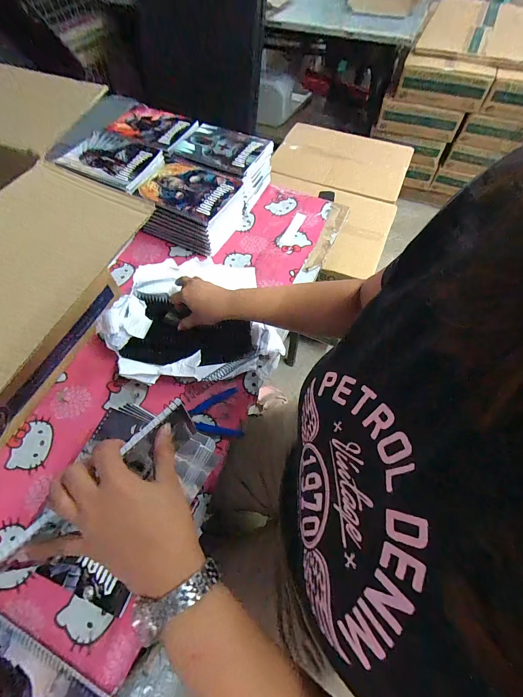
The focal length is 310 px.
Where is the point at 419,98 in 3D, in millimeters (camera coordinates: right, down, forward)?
(754, -1194, 1489)

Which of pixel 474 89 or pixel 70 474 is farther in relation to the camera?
pixel 474 89

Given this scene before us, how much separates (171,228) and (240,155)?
24.2 cm

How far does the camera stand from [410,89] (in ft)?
4.88

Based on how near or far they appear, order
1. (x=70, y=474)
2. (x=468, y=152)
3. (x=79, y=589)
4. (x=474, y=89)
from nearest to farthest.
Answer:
(x=70, y=474) < (x=79, y=589) < (x=474, y=89) < (x=468, y=152)

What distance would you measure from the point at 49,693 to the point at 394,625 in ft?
1.52

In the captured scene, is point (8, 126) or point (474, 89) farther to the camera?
point (474, 89)

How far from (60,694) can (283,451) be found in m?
0.41

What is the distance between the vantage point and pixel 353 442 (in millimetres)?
236

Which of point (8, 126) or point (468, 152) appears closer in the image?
point (8, 126)

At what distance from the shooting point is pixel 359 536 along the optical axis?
0.20 meters

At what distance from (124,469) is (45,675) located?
354 millimetres

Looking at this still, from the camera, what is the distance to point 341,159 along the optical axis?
4.042 ft

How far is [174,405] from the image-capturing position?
0.30m

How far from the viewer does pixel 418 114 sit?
1514 millimetres

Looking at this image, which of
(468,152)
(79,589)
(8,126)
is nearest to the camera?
(79,589)

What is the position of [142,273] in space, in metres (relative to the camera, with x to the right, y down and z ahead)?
(-0.228, -0.143, 0.596)

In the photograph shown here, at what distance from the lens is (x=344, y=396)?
0.844ft

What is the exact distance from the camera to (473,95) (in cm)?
144.8

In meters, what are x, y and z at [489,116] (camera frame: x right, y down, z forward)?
(1.080, -1.100, 1.477)

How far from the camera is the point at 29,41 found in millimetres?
1226

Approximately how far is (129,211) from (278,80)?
2.05 m

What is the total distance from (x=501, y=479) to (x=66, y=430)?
59.3 centimetres
